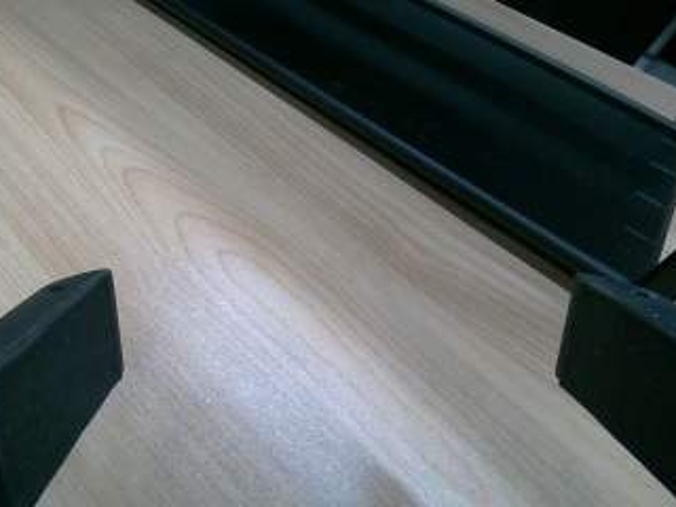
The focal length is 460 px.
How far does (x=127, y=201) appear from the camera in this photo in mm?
206

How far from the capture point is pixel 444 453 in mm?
170

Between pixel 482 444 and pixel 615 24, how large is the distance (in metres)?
1.90

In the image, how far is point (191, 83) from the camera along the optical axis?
0.941 ft

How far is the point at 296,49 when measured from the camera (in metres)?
0.32

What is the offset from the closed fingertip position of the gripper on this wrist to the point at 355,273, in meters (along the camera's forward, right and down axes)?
(0.104, 0.009, 0.003)

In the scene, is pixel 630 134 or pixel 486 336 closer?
pixel 486 336

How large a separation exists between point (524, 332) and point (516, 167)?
0.12m

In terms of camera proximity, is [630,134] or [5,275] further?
[630,134]

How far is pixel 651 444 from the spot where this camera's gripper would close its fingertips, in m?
0.07

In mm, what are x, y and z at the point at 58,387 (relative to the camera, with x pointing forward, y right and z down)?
(67, -43, 21)

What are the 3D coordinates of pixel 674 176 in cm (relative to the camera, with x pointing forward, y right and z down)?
(35.4, 24.3, -5.6)

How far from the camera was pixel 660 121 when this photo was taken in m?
0.40

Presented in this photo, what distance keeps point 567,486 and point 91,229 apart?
21.4cm

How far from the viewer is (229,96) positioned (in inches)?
11.35

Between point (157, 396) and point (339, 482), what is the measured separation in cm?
6.7

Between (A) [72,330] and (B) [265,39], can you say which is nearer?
(A) [72,330]

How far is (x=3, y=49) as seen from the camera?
25.6cm

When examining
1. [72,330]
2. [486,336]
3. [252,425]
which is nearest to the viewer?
[72,330]

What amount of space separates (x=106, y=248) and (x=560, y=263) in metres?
0.23

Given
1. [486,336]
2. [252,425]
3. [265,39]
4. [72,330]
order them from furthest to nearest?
[265,39], [486,336], [252,425], [72,330]

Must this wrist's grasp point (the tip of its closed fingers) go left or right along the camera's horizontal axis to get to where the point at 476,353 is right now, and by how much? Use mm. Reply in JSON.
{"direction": "right", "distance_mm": 61}

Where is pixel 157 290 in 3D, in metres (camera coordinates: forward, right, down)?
(0.179, -0.073, 0.015)

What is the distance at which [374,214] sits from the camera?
0.25m

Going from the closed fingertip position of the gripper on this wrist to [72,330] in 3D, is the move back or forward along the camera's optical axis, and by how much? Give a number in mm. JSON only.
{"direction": "back", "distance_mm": 42}

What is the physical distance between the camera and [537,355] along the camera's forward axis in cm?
21.4

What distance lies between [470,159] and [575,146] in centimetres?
10.7
